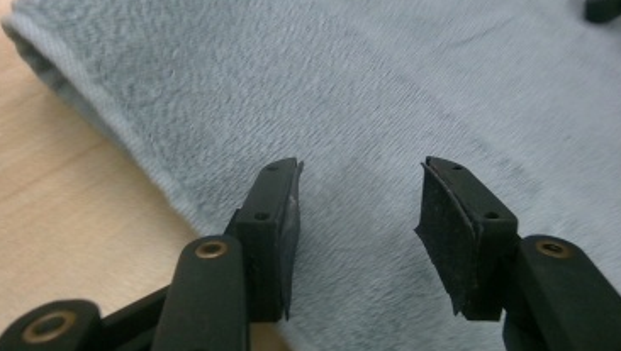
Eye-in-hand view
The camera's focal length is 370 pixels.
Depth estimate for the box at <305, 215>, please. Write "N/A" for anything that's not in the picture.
N/A
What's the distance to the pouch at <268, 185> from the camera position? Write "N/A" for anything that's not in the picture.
N/A
